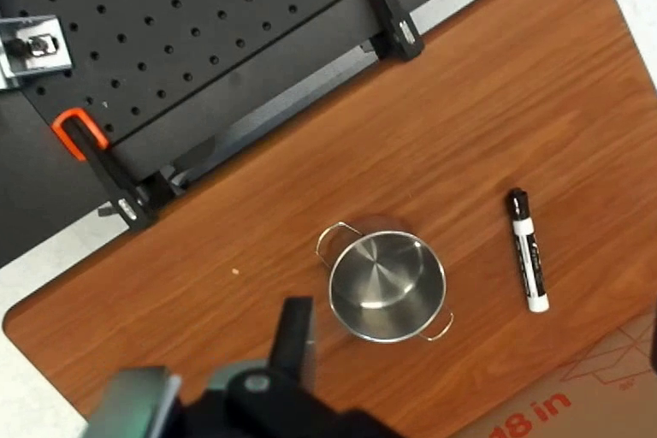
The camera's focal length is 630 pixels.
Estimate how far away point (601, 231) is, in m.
0.59
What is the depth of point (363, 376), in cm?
59.7
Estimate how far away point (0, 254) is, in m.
0.54
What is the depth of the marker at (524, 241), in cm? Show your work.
Actual size ≈ 12.4 cm
Edges: (514, 188), (539, 312)
Size in pixels = √((539 − 514)² + (312 − 188)²) = 126 px
Depth = focal length × actual size / size in pixels = 630 × 12.4 / 126 = 62.0 cm
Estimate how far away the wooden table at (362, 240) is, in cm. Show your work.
Actual size ≈ 33.8 cm
Edges: (288, 125), (477, 417)
Size in pixels = √((477 − 288)² + (417 − 125)²) = 348 px
Depth = focal length × actual size / size in pixels = 630 × 33.8 / 348 = 61.2 cm
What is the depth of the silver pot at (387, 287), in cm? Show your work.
Actual size ≈ 10.0 cm
Edges: (373, 231), (397, 341)
Size in pixels = √((397 − 373)² + (341 − 231)²) = 113 px
Depth = focal length × actual size / size in pixels = 630 × 10.0 / 113 = 55.8 cm
